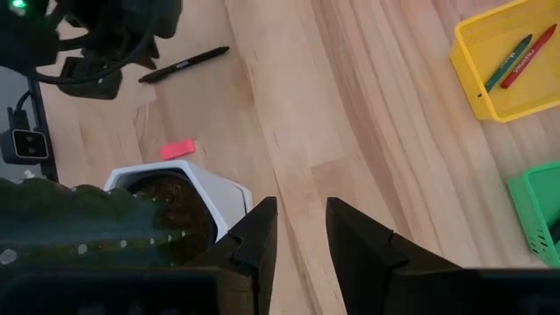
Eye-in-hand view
Q: Suppose a grasp at the current spot misses the red crayon @ (x=547, y=34). Seen from the camera, which side of the red crayon @ (x=547, y=34) did the empty grasp land on, right or left?
A: left
Q: If a marble started at the green crayon @ (x=526, y=42) and rolled straight toward the left edge of the photo, would it cross the photo's centre line?
A: yes
Q: After the wrist spins the camera 360 degrees about its viewing axis, where does the red crayon @ (x=547, y=34) appear, left or right?
A: right
